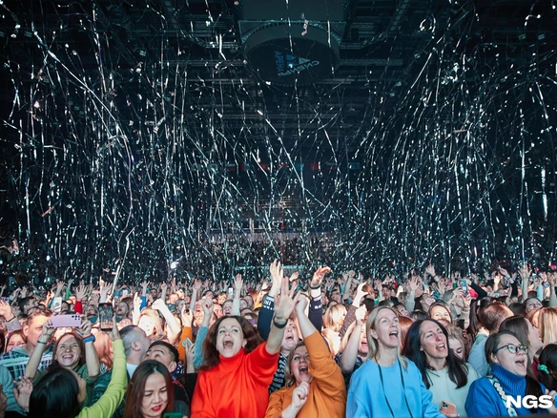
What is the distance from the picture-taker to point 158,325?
13.7 feet

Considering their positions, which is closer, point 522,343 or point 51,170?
point 522,343

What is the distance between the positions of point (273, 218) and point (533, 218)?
9.51 metres

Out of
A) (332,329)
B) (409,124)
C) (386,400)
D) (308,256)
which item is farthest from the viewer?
(308,256)

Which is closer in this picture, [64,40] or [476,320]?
[476,320]

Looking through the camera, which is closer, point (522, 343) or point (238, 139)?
point (522, 343)

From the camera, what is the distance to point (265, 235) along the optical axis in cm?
1746

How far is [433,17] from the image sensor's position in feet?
23.4

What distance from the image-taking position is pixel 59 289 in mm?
6617

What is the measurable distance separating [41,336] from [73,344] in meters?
0.35

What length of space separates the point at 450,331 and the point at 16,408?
3.03 m

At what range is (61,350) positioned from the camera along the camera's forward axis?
3046 millimetres

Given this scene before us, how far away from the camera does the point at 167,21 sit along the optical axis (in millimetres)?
7341

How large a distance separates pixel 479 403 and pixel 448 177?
12.7 m

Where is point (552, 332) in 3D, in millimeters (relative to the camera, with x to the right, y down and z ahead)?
(2121, 956, 3229)

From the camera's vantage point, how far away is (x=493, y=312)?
3584 mm

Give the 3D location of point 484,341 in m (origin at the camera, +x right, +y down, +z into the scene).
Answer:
(1.58, 1.02, 3.23)

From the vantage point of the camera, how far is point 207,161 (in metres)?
14.7

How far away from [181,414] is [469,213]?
14.8 m

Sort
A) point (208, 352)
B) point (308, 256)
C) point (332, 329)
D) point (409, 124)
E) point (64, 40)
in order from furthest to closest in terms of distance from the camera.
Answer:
point (308, 256) > point (409, 124) > point (64, 40) > point (332, 329) > point (208, 352)

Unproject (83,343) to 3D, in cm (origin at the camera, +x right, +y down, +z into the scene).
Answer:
(-144, 99, 321)

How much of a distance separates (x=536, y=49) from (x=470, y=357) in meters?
7.15

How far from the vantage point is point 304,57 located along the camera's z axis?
21.3 feet
